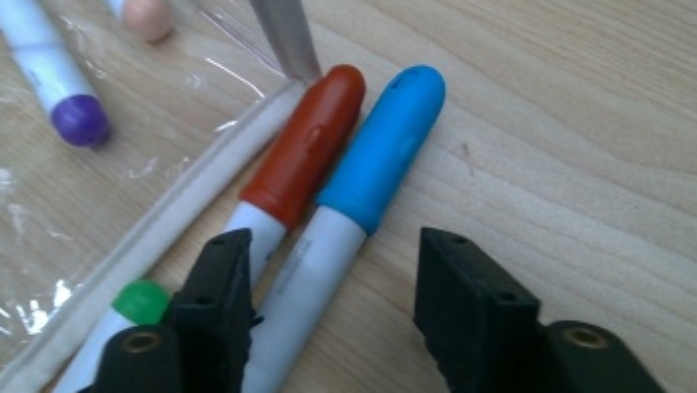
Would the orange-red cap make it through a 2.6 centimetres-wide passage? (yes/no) Yes
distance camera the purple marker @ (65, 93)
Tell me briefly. 12 centimetres.
